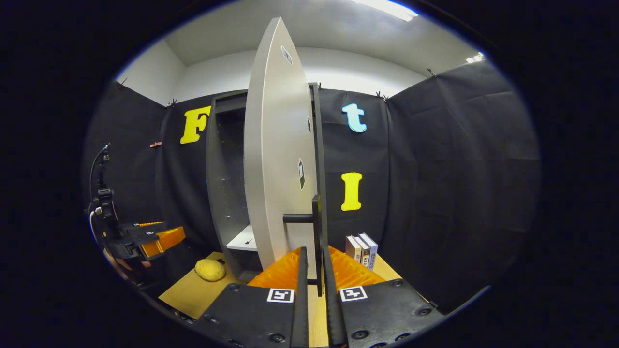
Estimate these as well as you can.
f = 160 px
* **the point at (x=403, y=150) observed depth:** 99.8 centimetres
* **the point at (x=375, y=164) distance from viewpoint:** 112.7 centimetres
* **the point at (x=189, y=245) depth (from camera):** 70.2 centimetres
